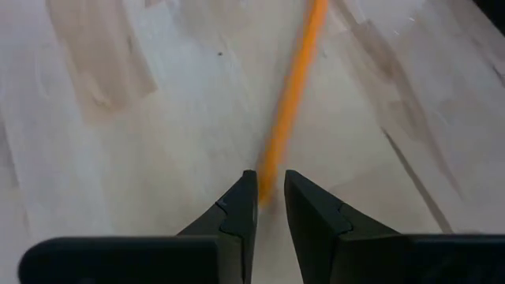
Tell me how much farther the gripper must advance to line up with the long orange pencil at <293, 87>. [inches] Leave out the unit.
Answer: 1.1
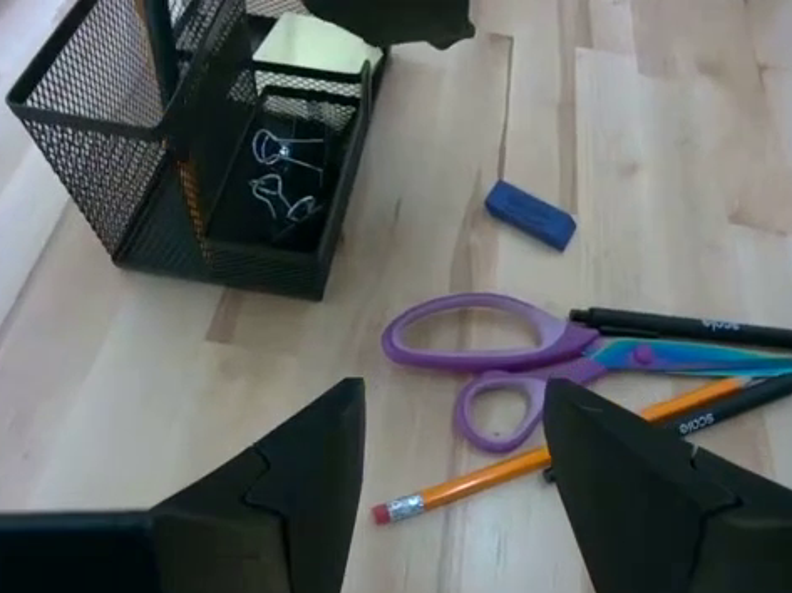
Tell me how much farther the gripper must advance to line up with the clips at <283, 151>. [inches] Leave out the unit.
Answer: 7.6
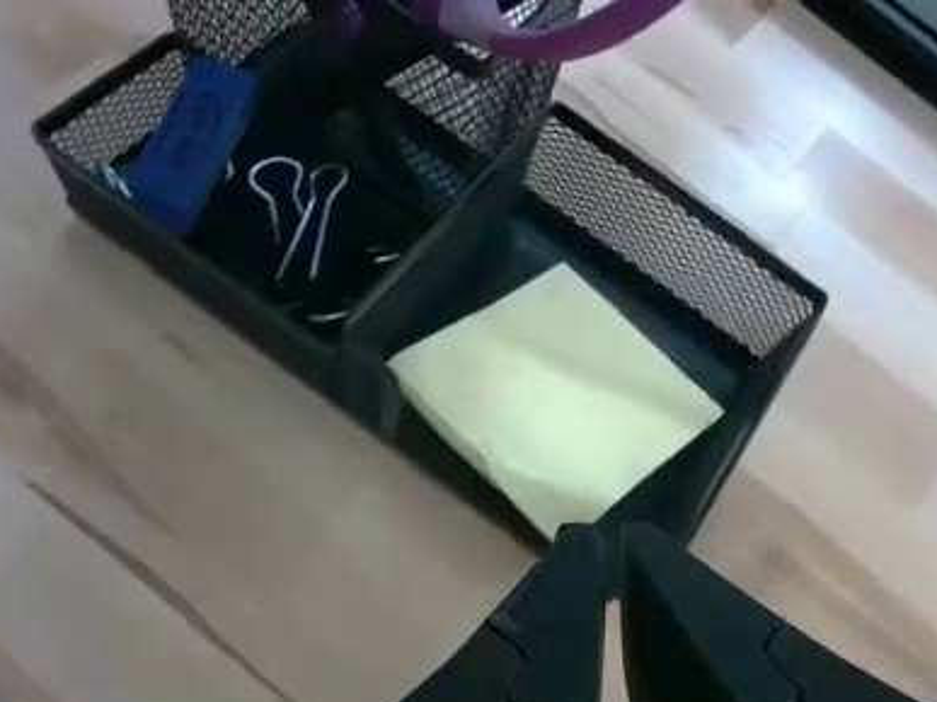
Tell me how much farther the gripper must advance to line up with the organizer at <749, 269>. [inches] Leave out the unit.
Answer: 6.4
